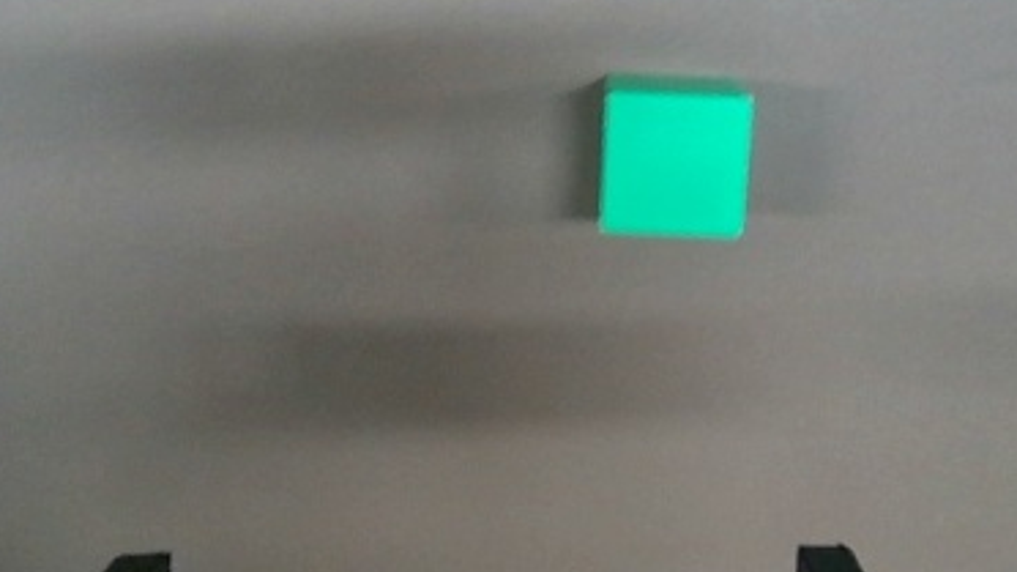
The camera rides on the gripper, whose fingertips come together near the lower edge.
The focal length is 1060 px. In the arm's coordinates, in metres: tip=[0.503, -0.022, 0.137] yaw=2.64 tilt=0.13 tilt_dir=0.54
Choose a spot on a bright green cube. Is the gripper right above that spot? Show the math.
Bright green cube: at (673, 176)
Going straight down, the gripper lands at: (544, 280)
Gap right in the image ≈ 0.035 m
Gap up in the image ≈ 0.036 m
Image right, in the arm's axes = (cos(yaw), sin(yaw)) = (cos(2.64), sin(2.64)) = (-0.877, 0.481)
Image up, in the arm's axes = (-sin(yaw), cos(yaw)) = (-0.481, -0.877)
Move = gap right * image right + gap up * image up = 0.035 * (-0.877, 0.481) + 0.036 * (-0.481, -0.877) = (-0.048, -0.015) m
Target = tip + move = (0.503, -0.022) + (-0.048, -0.015) = (0.455, -0.037) m
Distance to move = sqrt((-0.048)^2 + (-0.015)^2) = 0.050 m
Lined up (within 0.02 m)? 0.050 >= 0.02, so no
